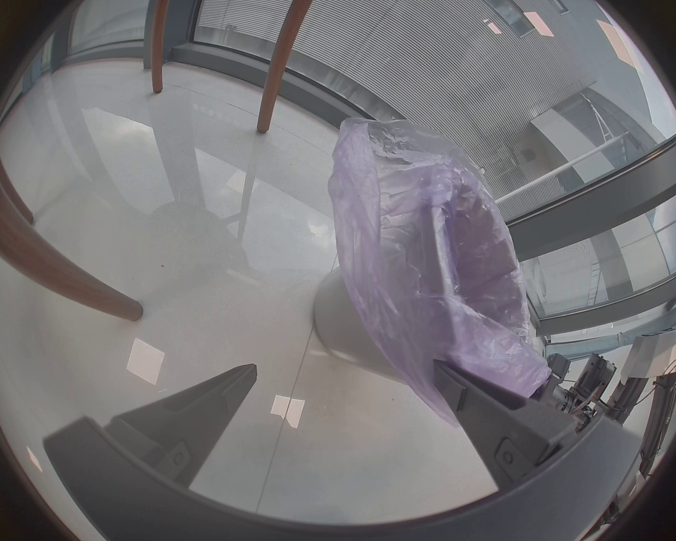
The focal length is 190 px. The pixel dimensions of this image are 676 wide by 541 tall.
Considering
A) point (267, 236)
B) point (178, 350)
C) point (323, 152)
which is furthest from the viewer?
point (323, 152)

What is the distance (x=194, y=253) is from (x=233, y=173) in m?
0.16

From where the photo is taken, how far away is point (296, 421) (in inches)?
9.02

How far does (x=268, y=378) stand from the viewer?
231 mm

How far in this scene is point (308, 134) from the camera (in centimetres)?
39.4

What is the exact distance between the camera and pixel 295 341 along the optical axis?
26.4 cm

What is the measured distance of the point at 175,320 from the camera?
193mm

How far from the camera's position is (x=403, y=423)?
1.010ft

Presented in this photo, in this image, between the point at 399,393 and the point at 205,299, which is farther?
the point at 399,393

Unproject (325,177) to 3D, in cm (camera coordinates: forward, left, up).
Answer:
(38.4, 2.7, 20.5)

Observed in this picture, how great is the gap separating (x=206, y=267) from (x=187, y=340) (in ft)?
0.34

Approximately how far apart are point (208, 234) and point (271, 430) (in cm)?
30.3

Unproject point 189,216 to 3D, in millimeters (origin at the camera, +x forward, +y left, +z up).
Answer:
(232, 224, 82)

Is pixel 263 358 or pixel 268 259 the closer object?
pixel 263 358

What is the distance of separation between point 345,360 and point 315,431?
128mm

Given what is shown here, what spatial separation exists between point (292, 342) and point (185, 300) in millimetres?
162

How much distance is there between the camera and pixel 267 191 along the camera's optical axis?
305 millimetres

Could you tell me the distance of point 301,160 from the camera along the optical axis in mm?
361

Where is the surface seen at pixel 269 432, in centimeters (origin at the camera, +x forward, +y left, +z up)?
(20.7, 10.0, -23.3)

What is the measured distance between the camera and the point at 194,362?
0.19 meters

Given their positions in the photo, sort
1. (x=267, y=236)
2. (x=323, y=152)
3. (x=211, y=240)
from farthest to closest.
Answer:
1. (x=323, y=152)
2. (x=267, y=236)
3. (x=211, y=240)

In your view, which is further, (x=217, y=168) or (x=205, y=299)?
(x=217, y=168)

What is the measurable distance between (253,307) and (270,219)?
14.4 cm
